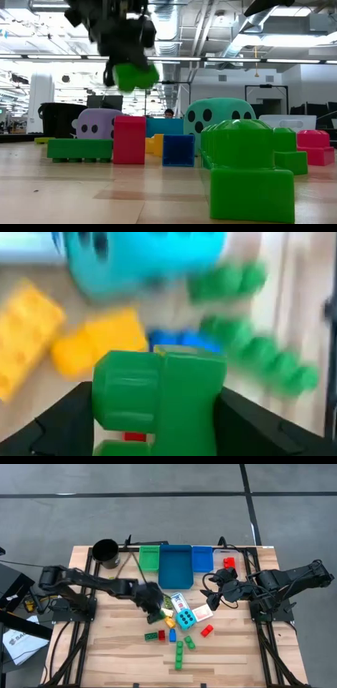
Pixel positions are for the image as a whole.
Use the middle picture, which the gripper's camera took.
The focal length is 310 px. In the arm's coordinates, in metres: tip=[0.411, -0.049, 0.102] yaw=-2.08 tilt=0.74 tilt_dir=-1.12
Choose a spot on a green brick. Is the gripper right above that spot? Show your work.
Green brick: pixel (152, 425)
Going straight down, the gripper lands at: (152, 396)
Gap right in the image ≈ -0.009 m
Gap up in the image ≈ -0.010 m
Image right, in the arm's axes = (cos(yaw), sin(yaw)) = (cos(-2.08), sin(-2.08)) = (-0.487, -0.873)
Image up, in the arm's axes = (-sin(yaw), cos(yaw)) = (0.873, -0.487)
Move = gap right × image right + gap up × image up = -0.009 × (-0.487, -0.873) + (-0.010) × (0.873, -0.487) = (-0.004, 0.013) m
Goal = tip + move = (0.411, -0.049) + (-0.004, 0.013) = (0.407, -0.036) m
Distance to move = √((-0.004)² + 0.013²) = 0.014 m
Lined up (within 0.02 m)? 0.014 < 0.02, so yes
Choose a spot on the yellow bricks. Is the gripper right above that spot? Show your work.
Yellow bricks: pixel (9, 341)
Going straight down, the gripper lands at: (152, 396)
Gap right in the image ≈ -0.041 m
Gap up in the image ≈ 0.034 m
Image right, in the arm's axes = (cos(yaw), sin(yaw)) = (cos(-2.08), sin(-2.08)) = (-0.487, -0.873)
Image up, in the arm's axes = (-sin(yaw), cos(yaw)) = (0.873, -0.487)
Move = gap right × image right + gap up × image up = -0.041 × (-0.487, -0.873) + 0.034 × (0.873, -0.487) = (0.050, 0.019) m
Goal = tip + move = (0.411, -0.049) + (0.050, 0.019) = (0.461, -0.030) m
Distance to move = √(0.050² + 0.019²) = 0.053 m
Lined up (within 0.02 m)? 0.053 ≥ 0.02, so no
